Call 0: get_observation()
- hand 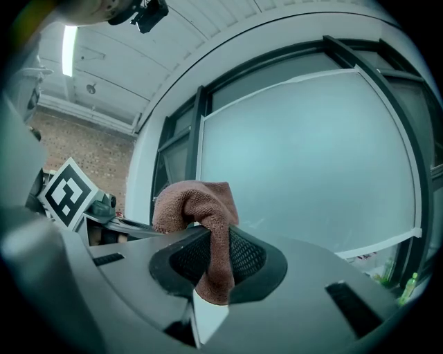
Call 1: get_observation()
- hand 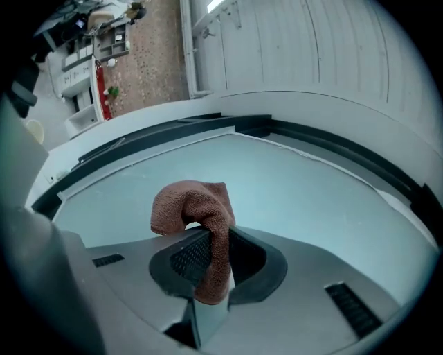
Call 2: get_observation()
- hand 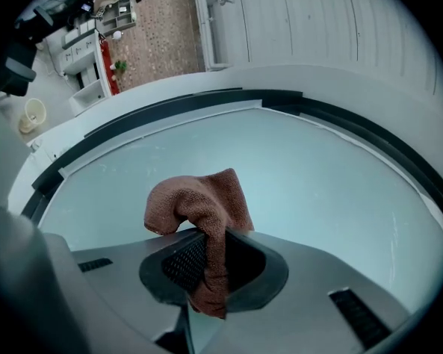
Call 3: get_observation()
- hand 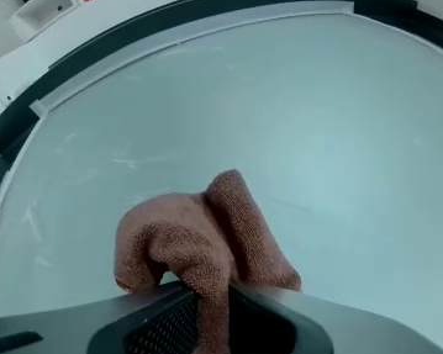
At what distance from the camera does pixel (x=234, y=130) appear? approximately 22 cm
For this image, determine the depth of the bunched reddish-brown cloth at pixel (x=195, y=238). approximately 10 cm
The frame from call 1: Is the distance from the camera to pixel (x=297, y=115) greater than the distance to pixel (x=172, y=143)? yes
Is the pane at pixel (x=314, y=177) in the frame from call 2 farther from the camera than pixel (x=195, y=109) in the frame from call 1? no
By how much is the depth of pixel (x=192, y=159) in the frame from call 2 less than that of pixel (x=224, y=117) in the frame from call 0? 61 cm
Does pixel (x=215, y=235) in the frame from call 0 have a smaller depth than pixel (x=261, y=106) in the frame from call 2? yes
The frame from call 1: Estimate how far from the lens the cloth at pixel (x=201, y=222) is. approximately 10 cm
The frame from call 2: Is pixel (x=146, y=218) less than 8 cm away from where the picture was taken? no
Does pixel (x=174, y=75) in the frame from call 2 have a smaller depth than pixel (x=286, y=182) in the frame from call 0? no
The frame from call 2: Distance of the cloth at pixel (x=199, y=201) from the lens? approximately 10 cm
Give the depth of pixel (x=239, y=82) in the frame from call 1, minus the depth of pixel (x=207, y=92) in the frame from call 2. 77 cm
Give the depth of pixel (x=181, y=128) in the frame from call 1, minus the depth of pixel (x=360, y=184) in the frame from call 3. 37 cm
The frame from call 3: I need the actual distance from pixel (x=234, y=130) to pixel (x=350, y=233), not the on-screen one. approximately 17 cm
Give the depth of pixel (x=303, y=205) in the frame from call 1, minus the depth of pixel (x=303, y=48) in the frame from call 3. -13 cm
